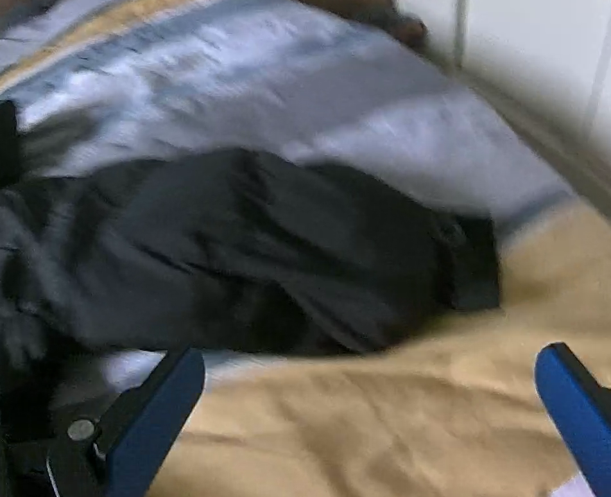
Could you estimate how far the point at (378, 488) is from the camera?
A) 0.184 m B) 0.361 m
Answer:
A) 0.184 m
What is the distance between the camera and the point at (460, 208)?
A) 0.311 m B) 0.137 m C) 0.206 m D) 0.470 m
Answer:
A) 0.311 m
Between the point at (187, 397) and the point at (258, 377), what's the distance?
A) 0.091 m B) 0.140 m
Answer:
B) 0.140 m
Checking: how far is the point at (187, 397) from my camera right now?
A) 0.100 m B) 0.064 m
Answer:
A) 0.100 m
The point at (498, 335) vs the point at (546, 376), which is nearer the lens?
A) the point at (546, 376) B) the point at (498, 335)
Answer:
A) the point at (546, 376)
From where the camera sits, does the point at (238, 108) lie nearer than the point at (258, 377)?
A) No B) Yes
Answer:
A) No
